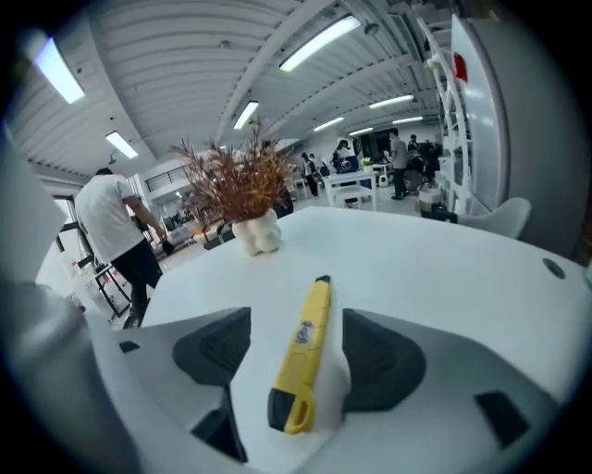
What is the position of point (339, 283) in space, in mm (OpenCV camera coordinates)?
(58, 60, 182)

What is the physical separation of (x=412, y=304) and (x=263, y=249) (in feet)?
0.870

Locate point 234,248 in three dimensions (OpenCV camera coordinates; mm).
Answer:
(-180, 26, 381)

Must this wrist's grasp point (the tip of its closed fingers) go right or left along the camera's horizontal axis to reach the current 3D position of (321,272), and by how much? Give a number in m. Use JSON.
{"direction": "right", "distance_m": 0.044}

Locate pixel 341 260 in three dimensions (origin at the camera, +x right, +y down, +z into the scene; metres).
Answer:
(0.074, 0.035, 0.226)

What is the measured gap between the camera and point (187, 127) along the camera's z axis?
7.234ft

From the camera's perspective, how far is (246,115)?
7.548 ft

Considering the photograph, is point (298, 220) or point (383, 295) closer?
point (383, 295)

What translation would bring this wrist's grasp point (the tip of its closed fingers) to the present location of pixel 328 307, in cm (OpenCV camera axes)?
(4.0, 2.0, 3.2)

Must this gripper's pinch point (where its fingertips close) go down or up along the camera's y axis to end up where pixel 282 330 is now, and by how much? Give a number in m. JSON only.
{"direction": "down", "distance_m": 0.047}

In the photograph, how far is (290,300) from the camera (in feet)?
0.576

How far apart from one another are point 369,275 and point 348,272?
3.1 centimetres

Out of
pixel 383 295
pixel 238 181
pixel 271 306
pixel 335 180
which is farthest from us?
pixel 335 180

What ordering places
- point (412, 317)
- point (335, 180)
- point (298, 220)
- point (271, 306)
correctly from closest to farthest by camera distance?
point (412, 317) < point (271, 306) < point (298, 220) < point (335, 180)

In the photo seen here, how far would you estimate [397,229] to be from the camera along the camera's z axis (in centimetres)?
27.0

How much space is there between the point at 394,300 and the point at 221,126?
454.0 cm

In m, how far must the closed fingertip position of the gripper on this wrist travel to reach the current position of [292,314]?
0.061

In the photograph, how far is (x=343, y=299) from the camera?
157 millimetres

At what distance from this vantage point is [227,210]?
0.795 feet

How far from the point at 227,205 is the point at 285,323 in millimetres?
213

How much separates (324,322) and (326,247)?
16.9 cm

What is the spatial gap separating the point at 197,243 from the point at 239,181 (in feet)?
13.411

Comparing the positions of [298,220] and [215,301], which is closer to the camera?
[215,301]

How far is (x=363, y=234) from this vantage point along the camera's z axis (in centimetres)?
28.5

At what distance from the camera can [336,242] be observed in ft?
0.932

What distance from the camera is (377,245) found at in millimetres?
236

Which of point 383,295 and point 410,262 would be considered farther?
point 410,262
